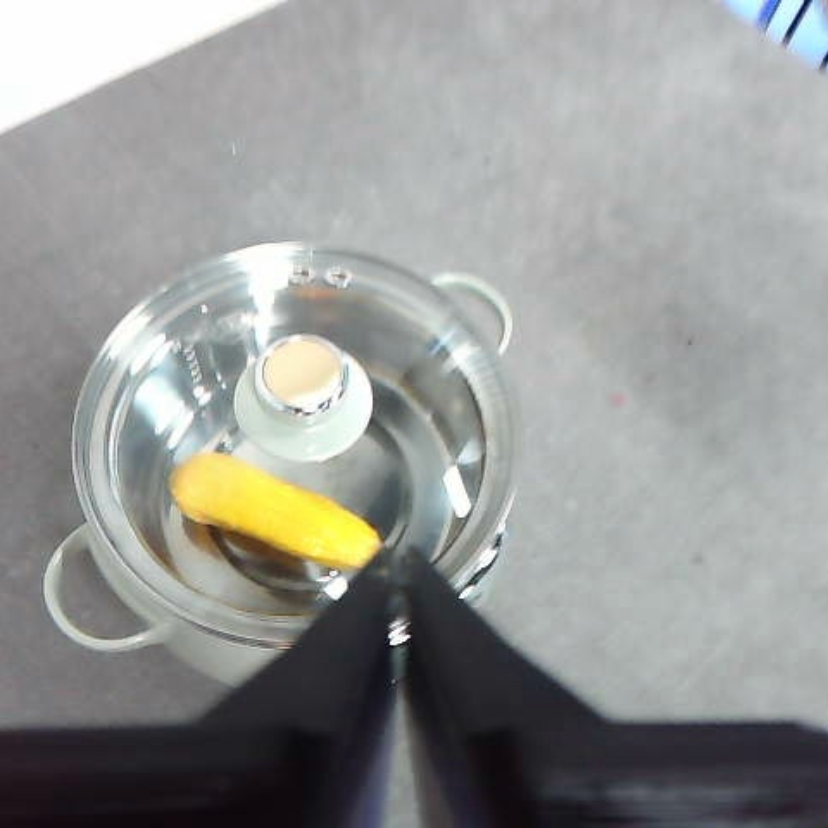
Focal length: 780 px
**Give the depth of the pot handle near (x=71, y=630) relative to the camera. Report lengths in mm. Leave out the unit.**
499

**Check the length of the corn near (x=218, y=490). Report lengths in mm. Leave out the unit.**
130

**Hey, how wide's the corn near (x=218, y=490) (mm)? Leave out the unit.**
38

